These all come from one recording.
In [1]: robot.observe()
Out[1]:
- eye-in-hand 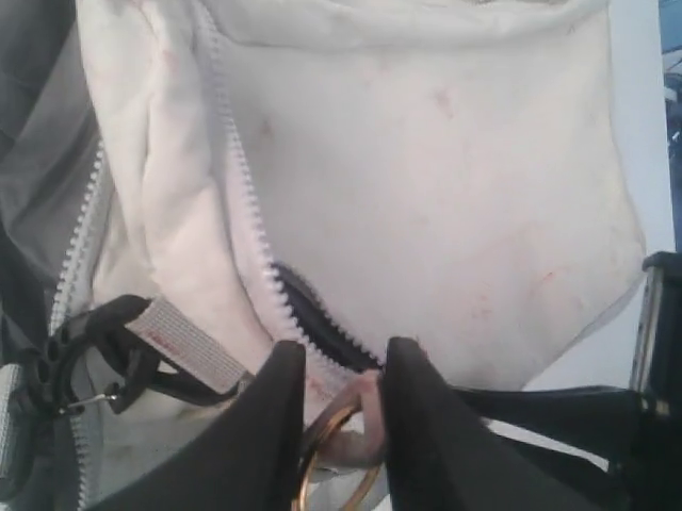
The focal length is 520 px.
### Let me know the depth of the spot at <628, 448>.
around 9 inches

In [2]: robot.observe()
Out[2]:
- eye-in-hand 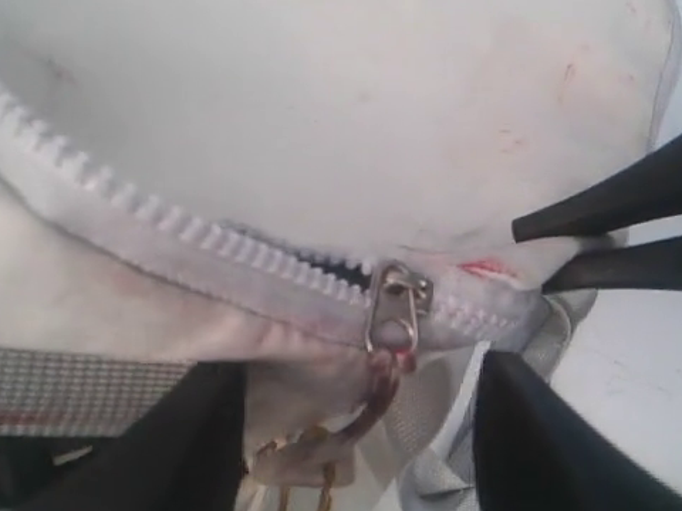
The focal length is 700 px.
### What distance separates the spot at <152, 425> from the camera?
around 4 inches

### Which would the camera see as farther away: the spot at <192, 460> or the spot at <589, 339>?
the spot at <589, 339>

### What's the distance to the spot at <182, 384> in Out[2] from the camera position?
around 4 inches

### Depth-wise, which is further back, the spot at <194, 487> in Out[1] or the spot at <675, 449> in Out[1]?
the spot at <675, 449> in Out[1]

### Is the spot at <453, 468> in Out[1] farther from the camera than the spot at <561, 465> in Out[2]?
no

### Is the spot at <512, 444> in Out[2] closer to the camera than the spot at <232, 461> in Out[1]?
no

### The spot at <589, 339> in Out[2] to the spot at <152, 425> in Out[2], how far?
around 15 inches

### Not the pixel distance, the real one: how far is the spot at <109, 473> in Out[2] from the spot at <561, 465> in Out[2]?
around 2 inches

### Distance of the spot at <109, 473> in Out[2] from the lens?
around 3 inches

